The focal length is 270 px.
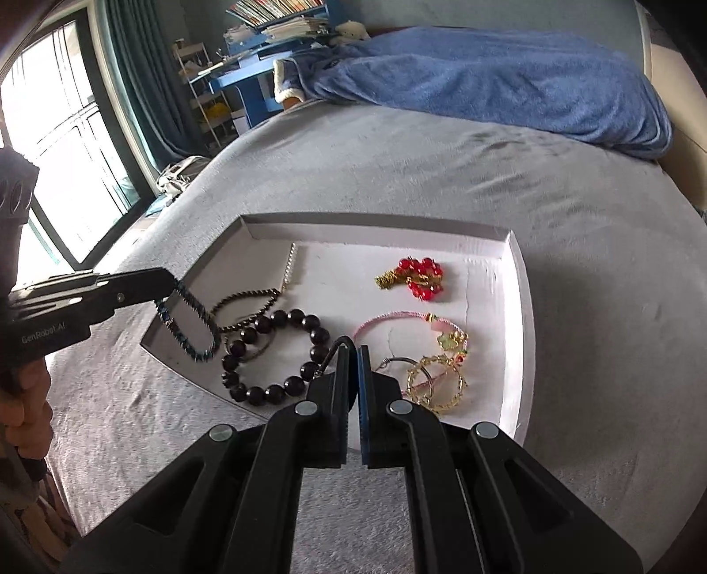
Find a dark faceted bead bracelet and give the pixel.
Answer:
[188,324]

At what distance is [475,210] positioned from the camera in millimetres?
289

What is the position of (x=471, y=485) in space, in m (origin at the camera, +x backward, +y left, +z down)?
(-0.055, -0.033, 0.054)

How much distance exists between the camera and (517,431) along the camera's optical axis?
0.11 meters

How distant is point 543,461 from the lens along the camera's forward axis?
0.368 feet

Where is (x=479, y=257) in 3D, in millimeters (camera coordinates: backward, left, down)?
(-226, -117, -30)

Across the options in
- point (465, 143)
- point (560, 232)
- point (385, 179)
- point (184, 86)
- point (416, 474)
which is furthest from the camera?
point (184, 86)

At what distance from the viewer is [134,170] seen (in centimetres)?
136.3

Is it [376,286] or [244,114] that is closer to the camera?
[376,286]

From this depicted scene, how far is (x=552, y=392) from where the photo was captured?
141 millimetres

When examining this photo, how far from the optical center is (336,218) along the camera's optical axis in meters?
0.26

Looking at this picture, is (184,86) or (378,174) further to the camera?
(184,86)

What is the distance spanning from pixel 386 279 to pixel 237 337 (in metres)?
0.14

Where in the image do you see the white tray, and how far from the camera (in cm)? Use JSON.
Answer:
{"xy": [515, 282], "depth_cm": 17.7}

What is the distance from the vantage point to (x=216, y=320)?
235 mm

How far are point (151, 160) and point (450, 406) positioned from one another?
207.9cm

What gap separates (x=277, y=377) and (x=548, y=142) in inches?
27.58

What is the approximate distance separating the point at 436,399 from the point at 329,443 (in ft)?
0.37

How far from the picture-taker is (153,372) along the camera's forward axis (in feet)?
0.68
